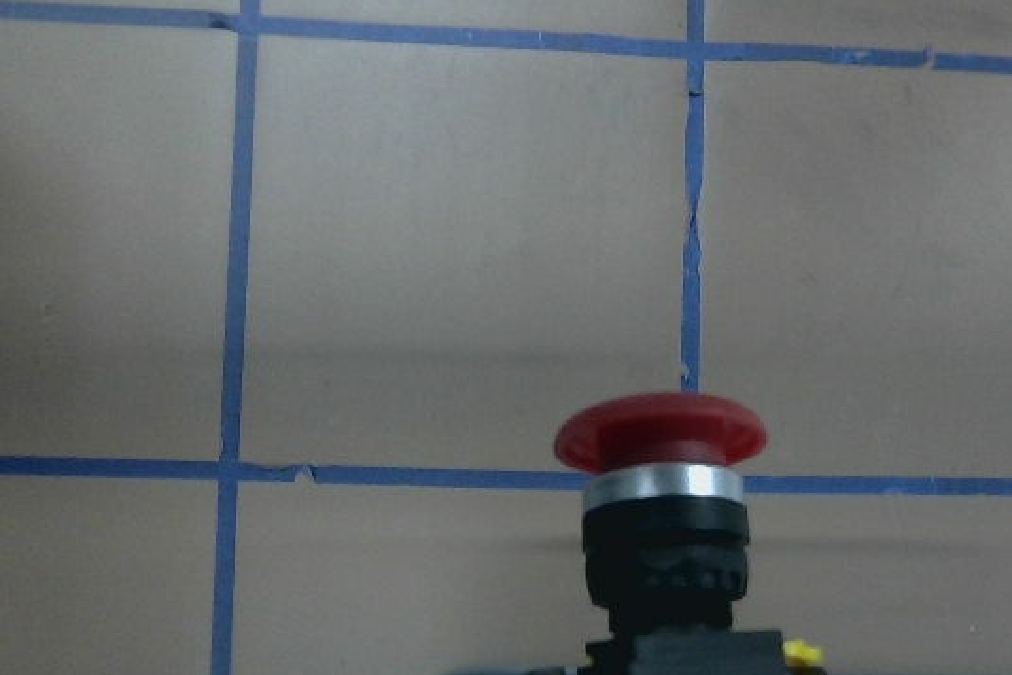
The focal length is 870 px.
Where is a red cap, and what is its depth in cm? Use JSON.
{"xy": [636, 430], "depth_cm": 16.7}
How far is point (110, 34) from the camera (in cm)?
45.9
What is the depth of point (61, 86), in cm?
45.6
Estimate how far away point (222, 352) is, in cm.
45.4
